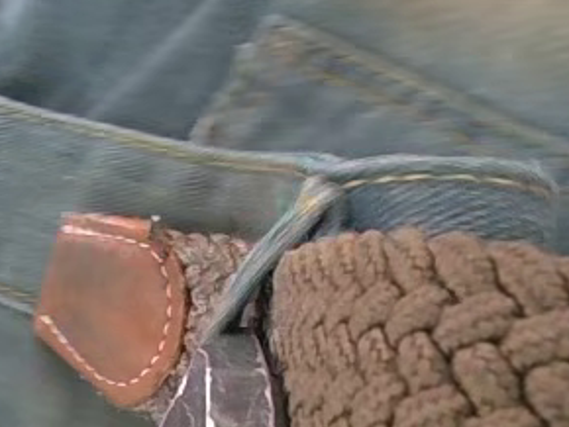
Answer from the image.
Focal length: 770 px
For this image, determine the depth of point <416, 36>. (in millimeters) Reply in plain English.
From the lens, point <416, 36> is about 146 millimeters away.
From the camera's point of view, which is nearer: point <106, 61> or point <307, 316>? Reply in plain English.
Looking at point <106, 61> and point <307, 316>, what sits nearer the lens is point <307, 316>.
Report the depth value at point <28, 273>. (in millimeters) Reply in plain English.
The distance between the camera and point <28, 273> comes out to 141 millimeters.
